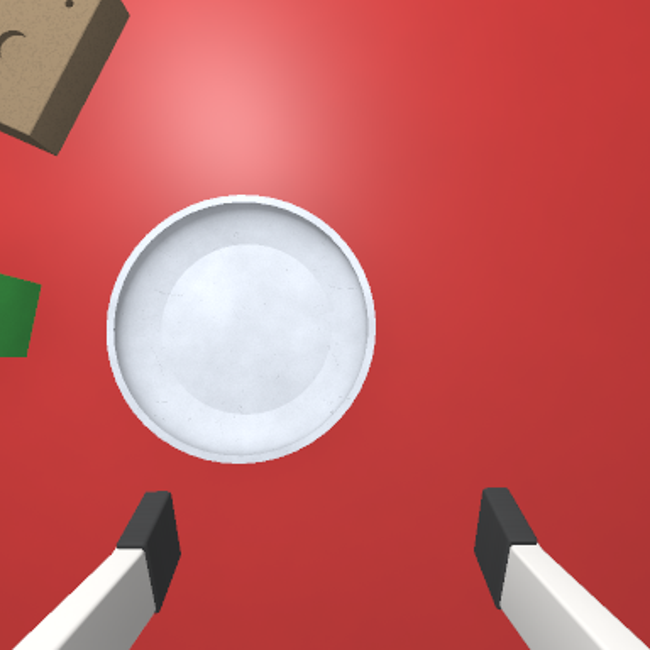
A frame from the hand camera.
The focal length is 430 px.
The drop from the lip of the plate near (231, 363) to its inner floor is 16 millimetres.
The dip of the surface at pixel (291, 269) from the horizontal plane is 0°.
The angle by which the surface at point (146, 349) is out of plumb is 67°.
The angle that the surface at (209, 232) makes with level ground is 26°.
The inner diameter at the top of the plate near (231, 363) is 136 millimetres.
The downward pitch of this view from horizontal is 85°.
